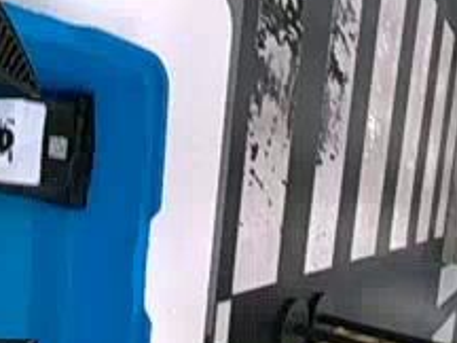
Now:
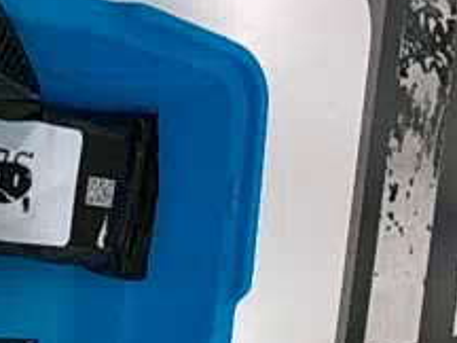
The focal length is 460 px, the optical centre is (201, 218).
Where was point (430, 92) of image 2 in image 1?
[283, 62]
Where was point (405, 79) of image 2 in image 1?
[262, 50]
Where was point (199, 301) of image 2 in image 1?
[128, 220]
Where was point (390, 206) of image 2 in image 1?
[252, 164]
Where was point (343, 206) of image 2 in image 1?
[215, 159]
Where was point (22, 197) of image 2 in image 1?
[8, 152]
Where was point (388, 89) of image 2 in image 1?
[248, 58]
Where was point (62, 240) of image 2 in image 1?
[35, 182]
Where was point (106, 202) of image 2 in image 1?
[62, 156]
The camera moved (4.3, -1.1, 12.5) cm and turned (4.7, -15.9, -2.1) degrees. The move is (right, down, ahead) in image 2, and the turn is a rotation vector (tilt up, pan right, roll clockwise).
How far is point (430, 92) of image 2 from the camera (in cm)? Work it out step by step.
Same point in image 1: (283, 62)
Lens distortion: small
With the camera's turn undone = (283, 62) rotated by (-4.7, 15.9, 2.1) degrees = (427, 96)
Disparity in y = 96 - 92 = 4 px, too small to triangulate
Depth by eye ≈ 185.0 cm
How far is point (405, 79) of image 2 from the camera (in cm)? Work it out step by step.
Same point in image 1: (262, 50)
Lens distortion: small
With the camera's turn undone = (262, 50) rotated by (-4.7, 15.9, 2.1) degrees = (403, 85)
Disparity in y = 85 - 79 = 6 px, too small to triangulate
Depth by eye ≈ 173.5 cm
